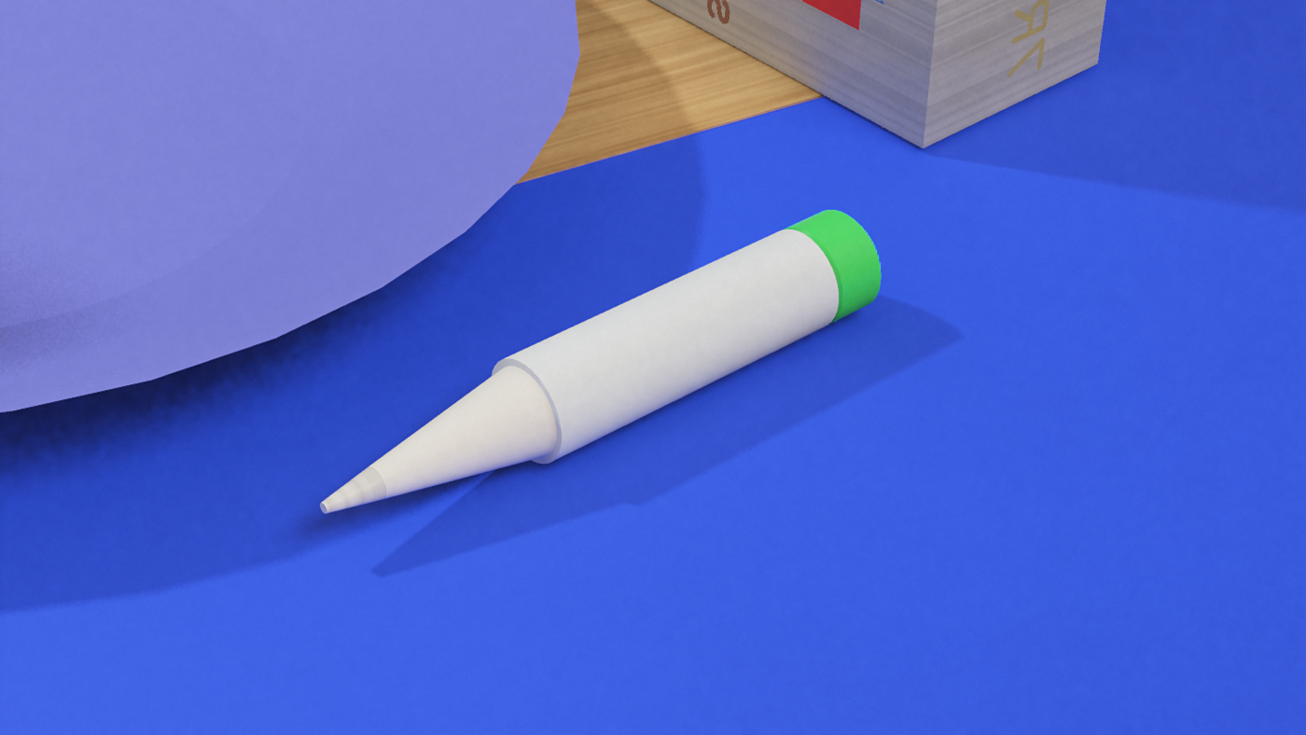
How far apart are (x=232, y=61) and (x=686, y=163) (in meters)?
0.090

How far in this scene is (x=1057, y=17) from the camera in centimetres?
51.4

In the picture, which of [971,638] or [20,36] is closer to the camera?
[971,638]

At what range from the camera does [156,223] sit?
0.470m

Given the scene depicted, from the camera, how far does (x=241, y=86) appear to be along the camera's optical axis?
0.509 m

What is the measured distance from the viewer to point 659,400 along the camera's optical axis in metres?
0.429

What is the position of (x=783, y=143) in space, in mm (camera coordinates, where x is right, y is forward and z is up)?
(24, 506, 42)

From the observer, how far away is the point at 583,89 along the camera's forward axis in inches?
20.44

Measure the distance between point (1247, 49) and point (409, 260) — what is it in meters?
0.198

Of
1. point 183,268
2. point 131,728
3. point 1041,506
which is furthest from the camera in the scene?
point 183,268

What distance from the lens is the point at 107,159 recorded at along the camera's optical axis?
0.486 meters

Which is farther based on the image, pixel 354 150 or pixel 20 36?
pixel 20 36

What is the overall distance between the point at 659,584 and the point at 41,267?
0.127 m

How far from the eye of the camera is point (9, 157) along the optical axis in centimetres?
48.6

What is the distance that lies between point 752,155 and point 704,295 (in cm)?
7.5

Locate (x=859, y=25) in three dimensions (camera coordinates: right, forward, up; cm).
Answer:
(3.8, 50.3, 6.3)

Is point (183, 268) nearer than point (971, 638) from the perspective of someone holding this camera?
No

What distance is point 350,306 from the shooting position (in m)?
0.459

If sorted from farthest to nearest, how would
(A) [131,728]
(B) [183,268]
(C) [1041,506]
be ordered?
1. (B) [183,268]
2. (C) [1041,506]
3. (A) [131,728]

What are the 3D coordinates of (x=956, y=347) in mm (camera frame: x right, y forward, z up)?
(51, 454, 3)

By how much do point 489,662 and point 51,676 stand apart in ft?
0.201

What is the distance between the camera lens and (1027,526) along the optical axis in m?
0.415

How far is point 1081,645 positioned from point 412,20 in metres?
0.193
